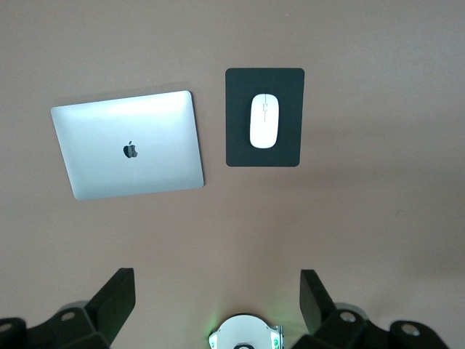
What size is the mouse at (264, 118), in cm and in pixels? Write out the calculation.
Physical size ≈ 11.3 cm
Edges: (263, 148), (265, 94)
Size in the image = √((265 − 263)² + (148 − 94)²) = 54 px
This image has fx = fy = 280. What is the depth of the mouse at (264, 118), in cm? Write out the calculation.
Depth = focal length × physical size ÷ size in the image = 280 × 11.3 ÷ 54 = 58.6 cm
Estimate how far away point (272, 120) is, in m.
0.589
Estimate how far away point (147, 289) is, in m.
0.721
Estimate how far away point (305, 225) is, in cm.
67.4
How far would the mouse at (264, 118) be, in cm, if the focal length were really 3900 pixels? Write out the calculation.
Depth = focal length × physical size ÷ size in the image = 3900 × 11.3 ÷ 54 = 816.1 cm
